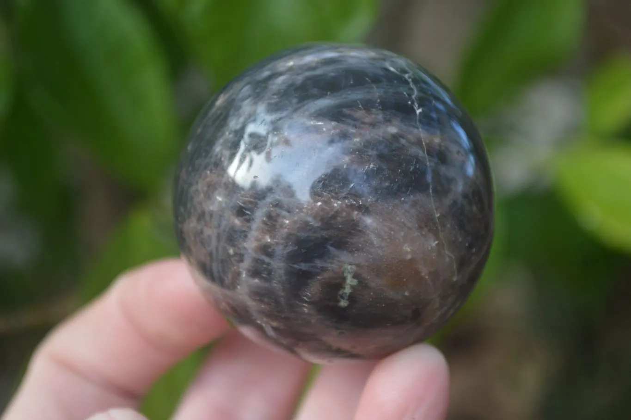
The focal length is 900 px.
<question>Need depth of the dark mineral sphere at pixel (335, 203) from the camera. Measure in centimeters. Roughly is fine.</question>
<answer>Looking through the camera, the dark mineral sphere at pixel (335, 203) is about 16 cm away.</answer>
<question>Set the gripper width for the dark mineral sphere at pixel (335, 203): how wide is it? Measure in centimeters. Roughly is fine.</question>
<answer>A gripper closing on the dark mineral sphere at pixel (335, 203) needs an opening of about 6 cm.</answer>
